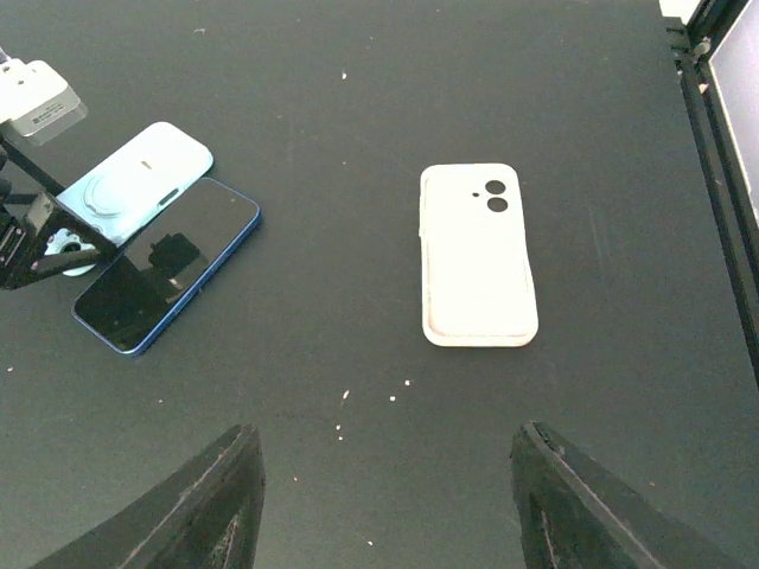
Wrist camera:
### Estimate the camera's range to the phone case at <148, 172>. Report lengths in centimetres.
approximately 38.4 cm

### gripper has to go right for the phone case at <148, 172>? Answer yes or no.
no

